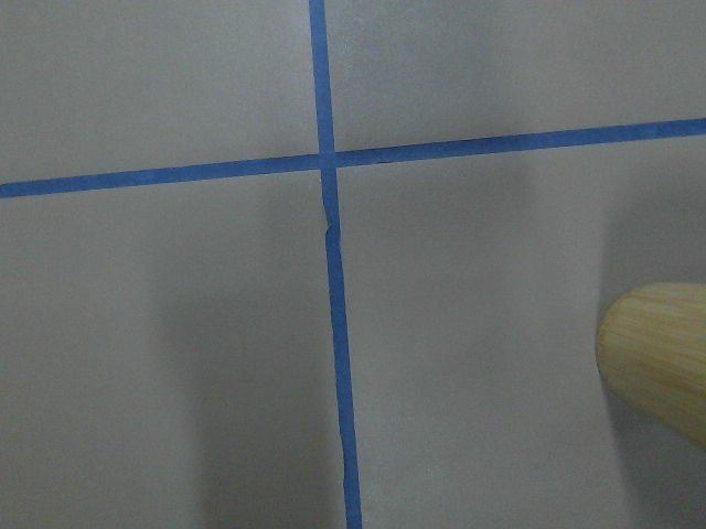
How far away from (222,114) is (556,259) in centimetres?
23.4

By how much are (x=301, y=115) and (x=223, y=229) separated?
0.09 m

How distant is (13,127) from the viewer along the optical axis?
343 millimetres

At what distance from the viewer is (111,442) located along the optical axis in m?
0.34

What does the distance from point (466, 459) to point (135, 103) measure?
31.7 centimetres

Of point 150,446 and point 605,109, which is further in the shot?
point 150,446

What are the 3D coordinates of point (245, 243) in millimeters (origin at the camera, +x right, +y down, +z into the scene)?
(-71, -13, 333)

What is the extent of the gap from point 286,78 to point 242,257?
0.392ft

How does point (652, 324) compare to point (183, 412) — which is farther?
point (183, 412)

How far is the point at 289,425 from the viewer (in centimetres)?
33.3

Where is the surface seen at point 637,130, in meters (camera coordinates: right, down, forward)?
(0.176, -0.082, 0.316)

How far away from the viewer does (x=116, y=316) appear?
33.9 centimetres

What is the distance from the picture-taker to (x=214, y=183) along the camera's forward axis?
334 millimetres

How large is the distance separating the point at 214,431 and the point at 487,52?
0.30 metres

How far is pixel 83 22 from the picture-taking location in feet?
1.11

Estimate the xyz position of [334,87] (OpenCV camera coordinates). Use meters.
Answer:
(-0.013, -0.113, 0.329)

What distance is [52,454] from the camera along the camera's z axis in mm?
343

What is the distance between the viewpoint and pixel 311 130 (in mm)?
330

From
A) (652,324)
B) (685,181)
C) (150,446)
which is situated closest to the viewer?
(652,324)

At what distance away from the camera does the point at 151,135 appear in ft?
1.10

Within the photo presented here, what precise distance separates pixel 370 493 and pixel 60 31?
14.49 inches

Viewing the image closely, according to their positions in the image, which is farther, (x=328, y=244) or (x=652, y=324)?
(x=328, y=244)

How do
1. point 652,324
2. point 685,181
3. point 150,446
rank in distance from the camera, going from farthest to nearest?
point 150,446
point 685,181
point 652,324
